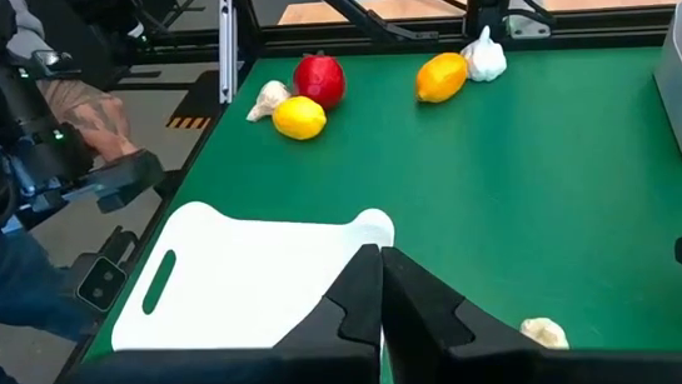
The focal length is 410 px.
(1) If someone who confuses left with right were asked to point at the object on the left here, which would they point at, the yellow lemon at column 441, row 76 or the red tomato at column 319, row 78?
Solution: the yellow lemon
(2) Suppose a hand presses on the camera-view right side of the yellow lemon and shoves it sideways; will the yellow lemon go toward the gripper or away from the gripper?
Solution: toward the gripper
